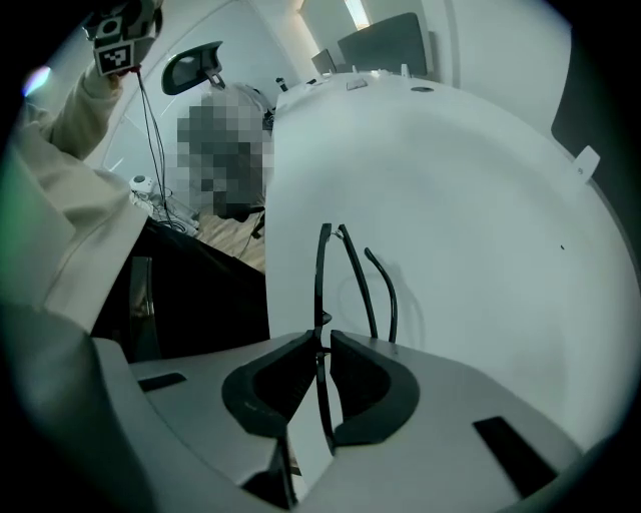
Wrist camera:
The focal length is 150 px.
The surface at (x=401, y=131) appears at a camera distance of 0.20 metres.
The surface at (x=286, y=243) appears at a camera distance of 0.19 metres.
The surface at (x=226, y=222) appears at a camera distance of 1.82 metres.
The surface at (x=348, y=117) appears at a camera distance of 0.28 metres.
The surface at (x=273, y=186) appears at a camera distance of 0.26 metres.
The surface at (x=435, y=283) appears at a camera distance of 0.11 metres.
